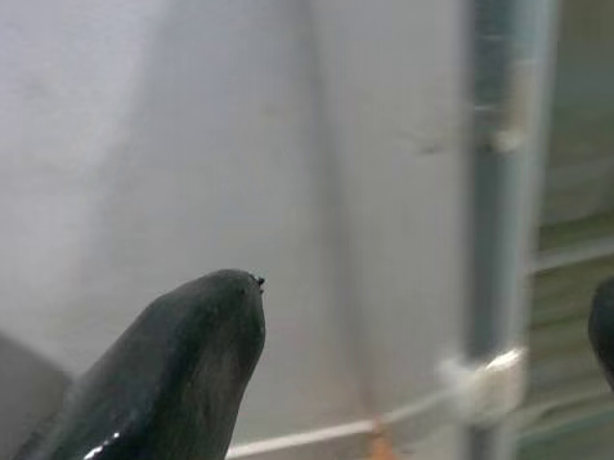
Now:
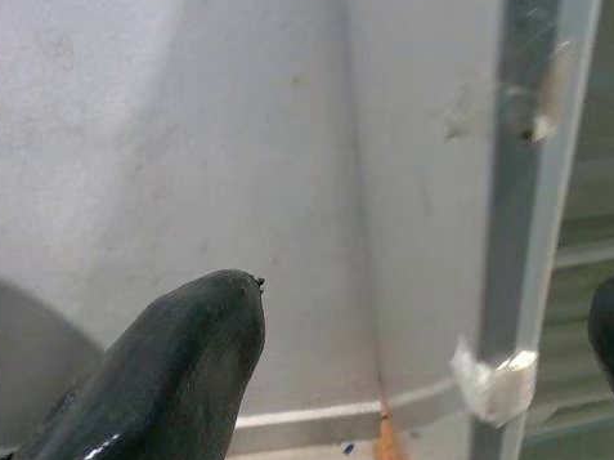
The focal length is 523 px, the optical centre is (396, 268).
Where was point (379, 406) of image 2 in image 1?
[370, 425]
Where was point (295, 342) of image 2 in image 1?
[285, 362]
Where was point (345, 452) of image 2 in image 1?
out of view
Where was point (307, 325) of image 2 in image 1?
[296, 344]
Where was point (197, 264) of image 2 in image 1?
hidden
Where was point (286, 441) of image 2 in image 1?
out of view
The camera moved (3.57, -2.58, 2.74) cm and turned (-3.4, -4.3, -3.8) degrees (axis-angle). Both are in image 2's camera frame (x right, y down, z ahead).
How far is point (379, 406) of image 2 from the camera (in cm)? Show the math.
Match in image 1: (370, 425)
Lens distortion: small
Without the rotation = (370, 425) rotated by (3.4, 4.3, 3.8) degrees = (400, 391)
Disparity in x = 400 - 379 = 21 px
Pixels from centre = 400 - 396 = 4 px
Depth = (focal length × move right - pixels from centre × move ahead) / disparity = (523 × 3.57 - 4 × 2.74) / 21 = (1867.11 - 10.96) / 21 = 1856.15 / 21 = 88.4 cm
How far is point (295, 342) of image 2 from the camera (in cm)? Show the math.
Match in image 1: (285, 362)
Lens distortion: small
Without the rotation = (285, 362) rotated by (3.4, 4.3, 3.8) degrees = (321, 323)
Disparity in x = 321 - 295 = 26 px
Pixels from centre = 321 - 396 = -75 px
Depth = (focal length × move right - pixels from centre × move ahead) / disparity = (523 × 3.57 - (-75) × 2.74) / 26 = (1867.11 - (-205.5)) / 26 = 2072.61 / 26 = 79.7 cm
